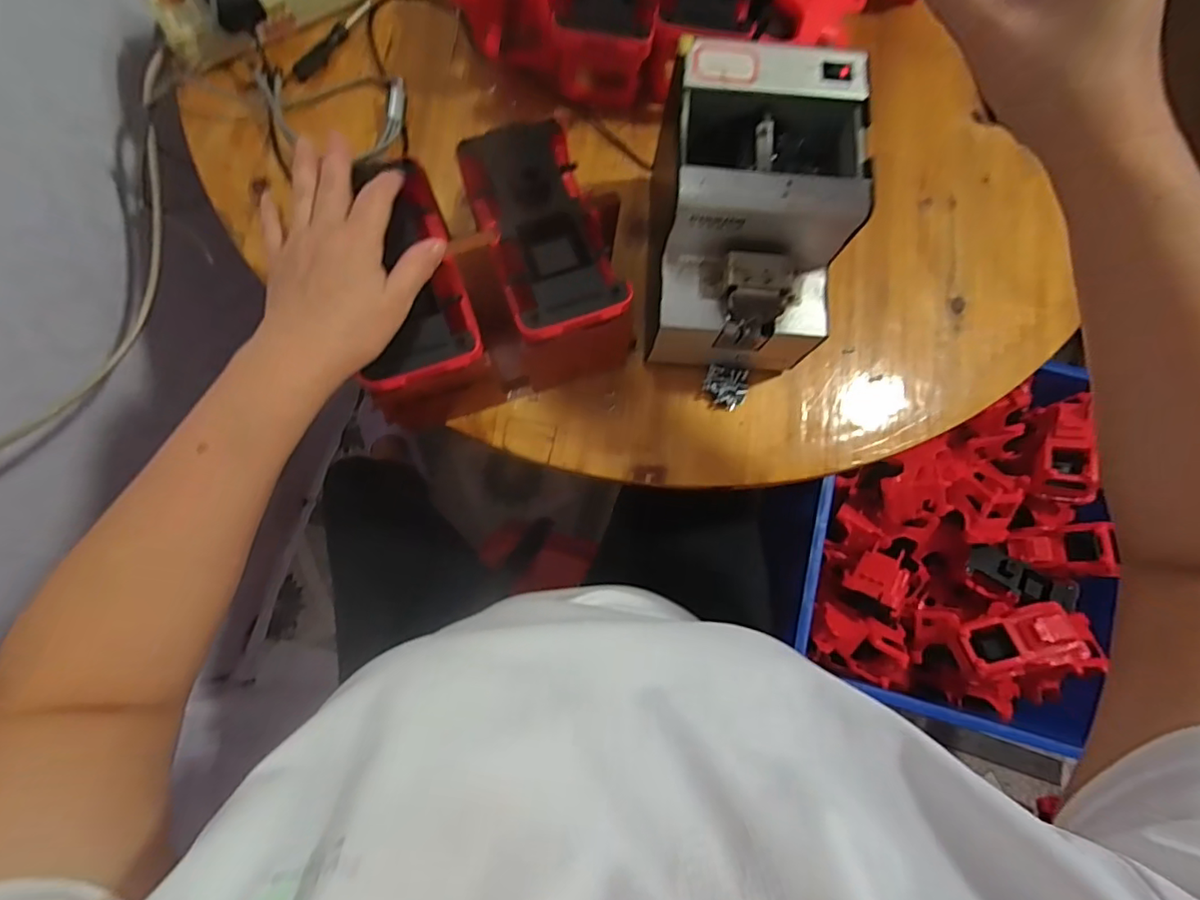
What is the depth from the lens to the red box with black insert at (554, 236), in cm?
41.7
